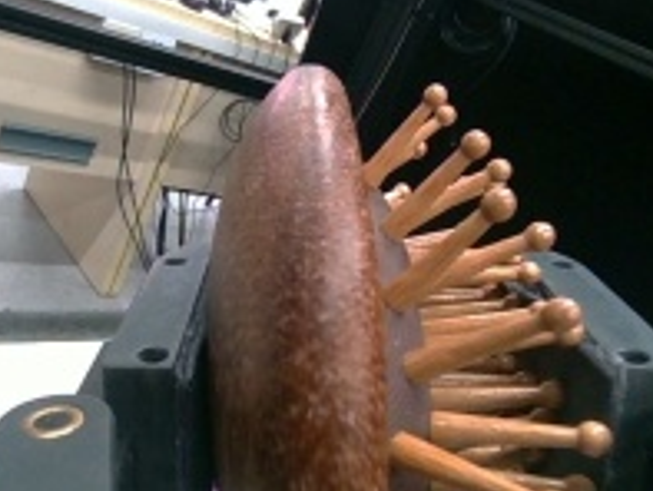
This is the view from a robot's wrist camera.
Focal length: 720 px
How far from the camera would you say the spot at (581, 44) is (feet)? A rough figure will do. 4 feet
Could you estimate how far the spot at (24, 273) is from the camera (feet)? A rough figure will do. 6 feet
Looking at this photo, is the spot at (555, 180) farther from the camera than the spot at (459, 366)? yes
